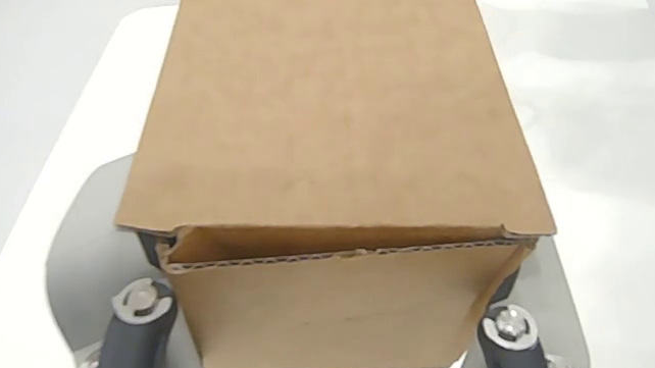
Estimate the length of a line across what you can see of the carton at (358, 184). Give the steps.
Real size ≈ 8.3 cm
Opposite edges: (126, 184), (541, 184)
Size in the image = 541 − 126 = 415 px
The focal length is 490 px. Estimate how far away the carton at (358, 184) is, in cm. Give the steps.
Depth = focal length × real size ÷ size in the image = 490 × 8.3 ÷ 415 = 9.8 cm
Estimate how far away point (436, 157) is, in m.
0.101
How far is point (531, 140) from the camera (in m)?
0.406
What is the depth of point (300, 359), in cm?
12.9
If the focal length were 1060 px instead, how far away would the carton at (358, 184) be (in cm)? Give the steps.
Depth = focal length × real size ÷ size in the image = 1060 × 8.3 ÷ 415 = 21.2 cm
